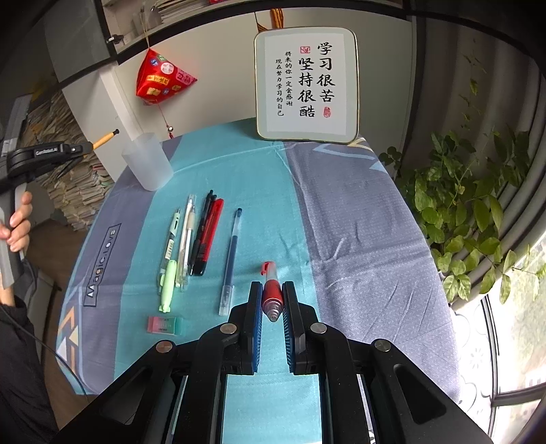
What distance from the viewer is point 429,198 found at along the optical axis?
38.7 cm

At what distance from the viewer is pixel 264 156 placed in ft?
1.149

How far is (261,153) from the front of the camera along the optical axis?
35.6 centimetres

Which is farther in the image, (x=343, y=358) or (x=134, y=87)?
(x=134, y=87)

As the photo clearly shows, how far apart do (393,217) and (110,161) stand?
1.006 meters

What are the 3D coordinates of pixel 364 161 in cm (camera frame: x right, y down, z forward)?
(15.3, -11.7, 30.7)

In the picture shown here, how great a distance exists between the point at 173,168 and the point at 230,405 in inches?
16.35

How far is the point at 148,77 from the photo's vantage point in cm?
39.1

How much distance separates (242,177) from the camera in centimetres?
32.7

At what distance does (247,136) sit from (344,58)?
0.256 m

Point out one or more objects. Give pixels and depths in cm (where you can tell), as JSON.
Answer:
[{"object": "red-and-black pen", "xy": [211, 235], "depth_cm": 26.0}, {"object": "green pen", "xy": [167, 258], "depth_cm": 24.6}, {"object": "small eraser", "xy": [164, 324], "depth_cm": 19.4}, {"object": "translucent plastic cup", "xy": [147, 161], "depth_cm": 30.7}, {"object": "red pen", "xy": [271, 290]}, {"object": "white pen", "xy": [183, 242], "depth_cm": 26.0}]

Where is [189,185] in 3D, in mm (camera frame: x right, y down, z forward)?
(-142, -82, 340)

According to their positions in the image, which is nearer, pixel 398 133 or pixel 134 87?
pixel 134 87

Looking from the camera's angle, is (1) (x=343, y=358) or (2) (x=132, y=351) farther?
(2) (x=132, y=351)

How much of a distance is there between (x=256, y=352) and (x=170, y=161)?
0.462m

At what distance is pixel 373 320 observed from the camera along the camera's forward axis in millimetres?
172

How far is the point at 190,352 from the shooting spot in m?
0.064

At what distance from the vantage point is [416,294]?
17.5cm
